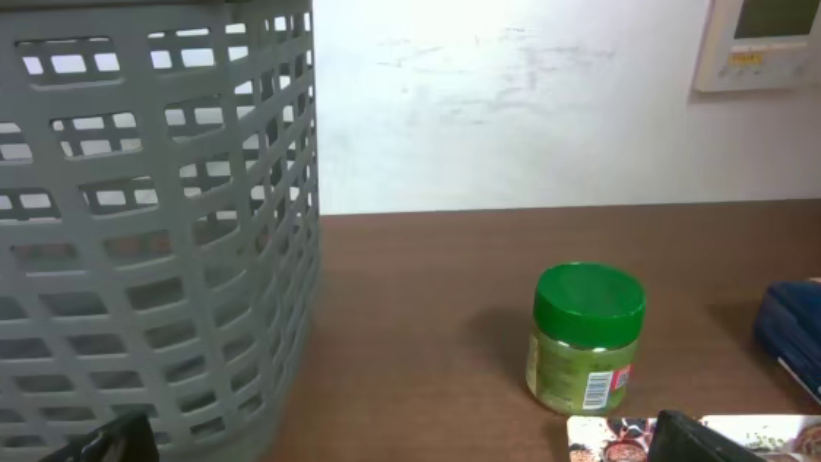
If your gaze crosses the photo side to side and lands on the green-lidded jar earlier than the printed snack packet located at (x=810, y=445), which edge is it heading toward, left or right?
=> right
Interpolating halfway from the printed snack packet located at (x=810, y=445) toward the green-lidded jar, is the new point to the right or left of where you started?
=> left
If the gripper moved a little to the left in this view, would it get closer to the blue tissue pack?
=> no
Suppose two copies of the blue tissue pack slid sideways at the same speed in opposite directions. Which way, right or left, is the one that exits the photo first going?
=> right
